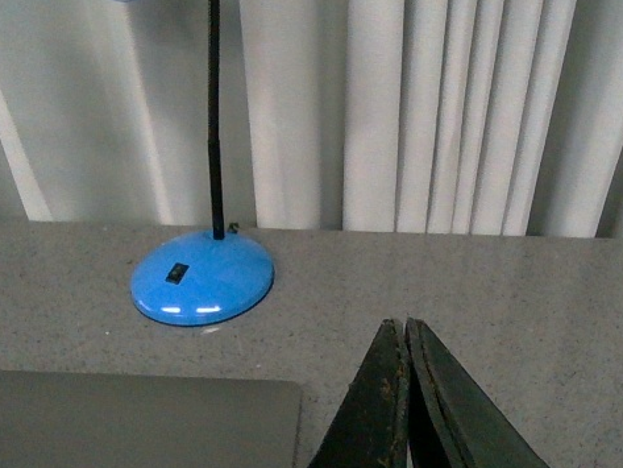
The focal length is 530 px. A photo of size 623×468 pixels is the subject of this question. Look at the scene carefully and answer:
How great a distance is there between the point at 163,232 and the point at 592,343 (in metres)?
0.466

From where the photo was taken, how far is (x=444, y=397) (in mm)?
74

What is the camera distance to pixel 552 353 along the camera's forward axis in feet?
1.443

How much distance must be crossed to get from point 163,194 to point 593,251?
494 millimetres

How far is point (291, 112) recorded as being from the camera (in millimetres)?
542

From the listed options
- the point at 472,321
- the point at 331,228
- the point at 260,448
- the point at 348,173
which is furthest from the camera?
the point at 331,228

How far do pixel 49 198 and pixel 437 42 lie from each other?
0.475 metres

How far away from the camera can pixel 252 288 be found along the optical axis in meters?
0.511

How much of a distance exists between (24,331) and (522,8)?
531mm

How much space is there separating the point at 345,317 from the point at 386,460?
1.412 feet

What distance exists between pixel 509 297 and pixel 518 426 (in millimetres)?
156

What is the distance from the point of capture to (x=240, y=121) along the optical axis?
1.893 ft

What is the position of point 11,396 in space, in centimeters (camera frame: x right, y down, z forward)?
(-22.9, 12.4, 41.8)

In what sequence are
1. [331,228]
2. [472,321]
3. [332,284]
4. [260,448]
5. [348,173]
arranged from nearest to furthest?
[260,448] < [472,321] < [332,284] < [348,173] < [331,228]

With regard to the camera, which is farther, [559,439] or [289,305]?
[289,305]

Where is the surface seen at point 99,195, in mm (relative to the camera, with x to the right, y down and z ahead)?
(-262, -48, 664)

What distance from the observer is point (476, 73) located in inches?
19.38

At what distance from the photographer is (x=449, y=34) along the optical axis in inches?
18.59

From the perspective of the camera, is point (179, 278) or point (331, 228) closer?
point (179, 278)

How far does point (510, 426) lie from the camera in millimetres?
70

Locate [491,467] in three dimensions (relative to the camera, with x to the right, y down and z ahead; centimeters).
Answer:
(2.2, 2.8, 6.2)

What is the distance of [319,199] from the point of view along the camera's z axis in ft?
2.036
